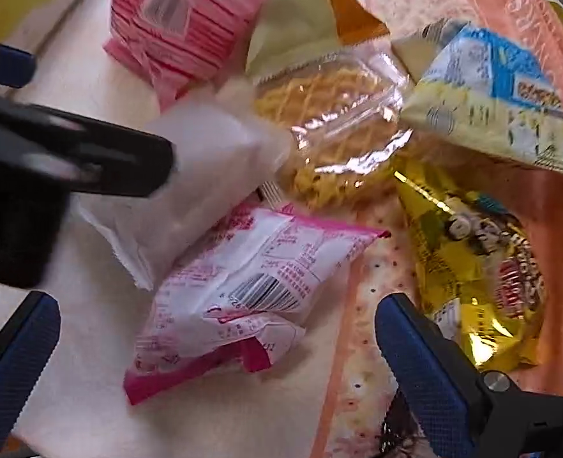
Depth estimate for the pink-and-white packet at x=246, y=289, please. A rough figure will do. -> Roughly 14 cm.
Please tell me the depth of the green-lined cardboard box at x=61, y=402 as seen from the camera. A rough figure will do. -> No green-lined cardboard box visible.
Locate a frosted packet and estimate the distance from the camera (cm). -> x=188, y=186, 17 cm
